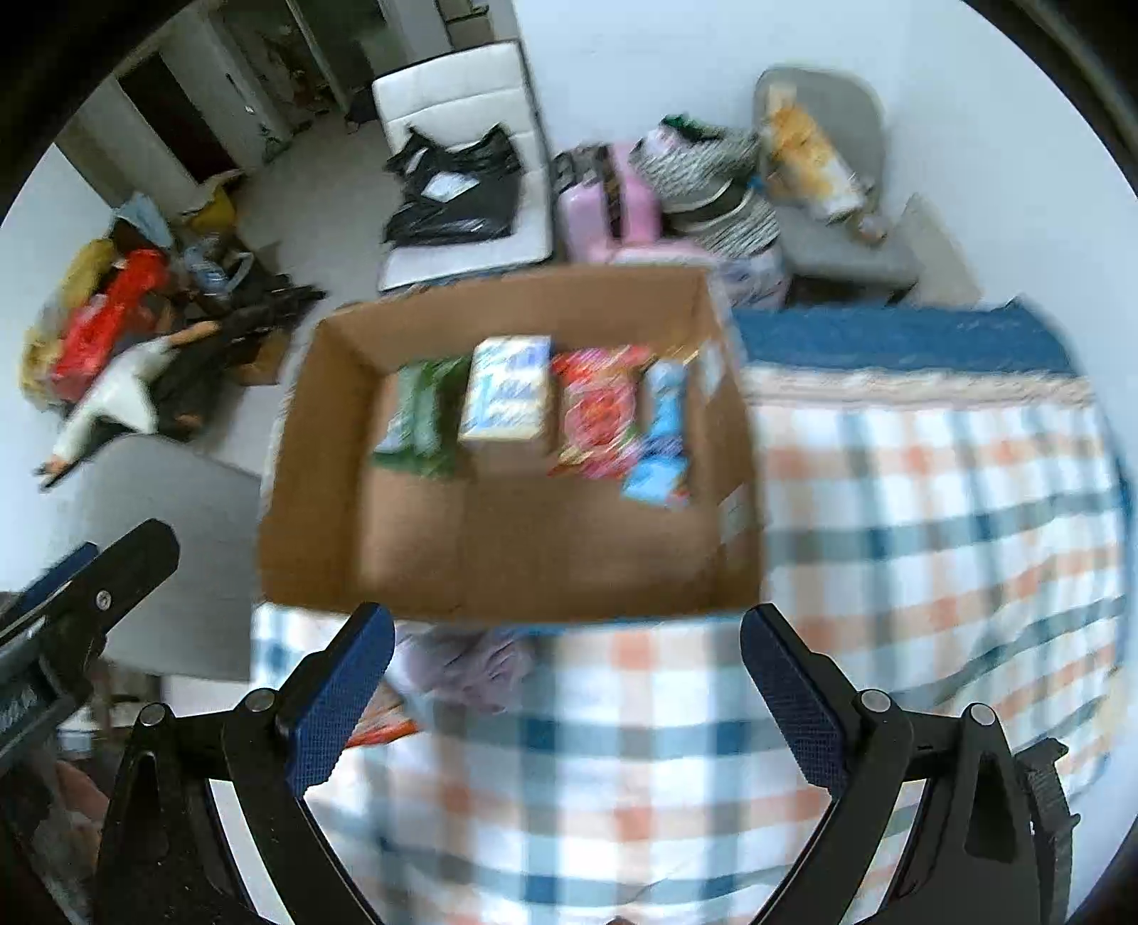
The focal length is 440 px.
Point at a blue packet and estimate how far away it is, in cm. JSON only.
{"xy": [661, 441], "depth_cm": 29.4}
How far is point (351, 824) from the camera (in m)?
0.26
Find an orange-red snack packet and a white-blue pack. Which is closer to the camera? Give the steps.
Orange-red snack packet: pixel (380, 726), depth ≈ 28.0 cm
White-blue pack: pixel (508, 388), depth ≈ 33.6 cm
Depths: 28.0 < 33.6
Answer: orange-red snack packet
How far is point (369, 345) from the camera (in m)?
0.37
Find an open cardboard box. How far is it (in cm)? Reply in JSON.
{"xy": [498, 562], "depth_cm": 33.4}
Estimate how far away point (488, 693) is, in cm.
27.5
